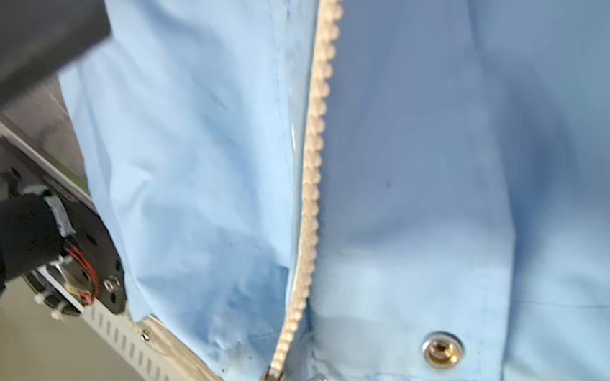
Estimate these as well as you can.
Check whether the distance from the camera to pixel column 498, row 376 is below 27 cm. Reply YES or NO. YES
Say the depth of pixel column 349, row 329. 13.8 cm
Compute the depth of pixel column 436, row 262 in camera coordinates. 12.4 cm
